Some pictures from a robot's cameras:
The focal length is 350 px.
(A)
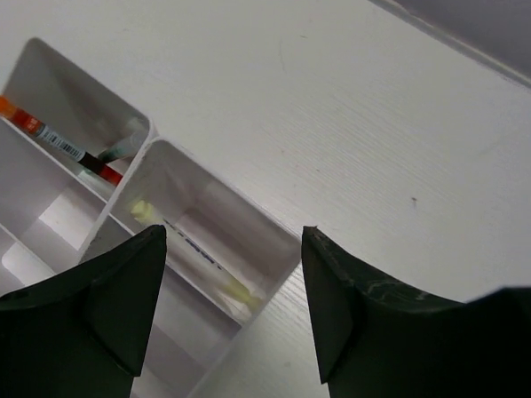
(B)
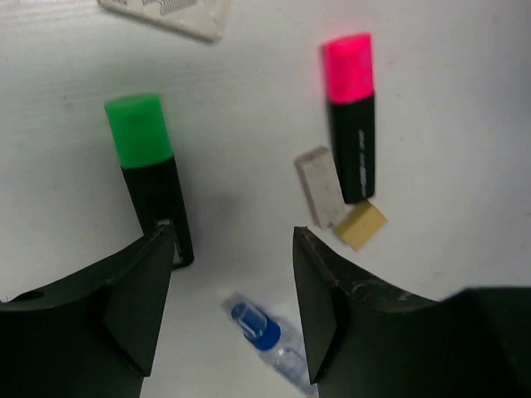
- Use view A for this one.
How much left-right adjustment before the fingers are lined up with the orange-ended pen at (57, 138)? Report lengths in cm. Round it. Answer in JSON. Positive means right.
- {"right_cm": -12}
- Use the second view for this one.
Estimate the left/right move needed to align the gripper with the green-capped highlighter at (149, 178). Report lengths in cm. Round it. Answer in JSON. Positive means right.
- {"right_cm": -4}
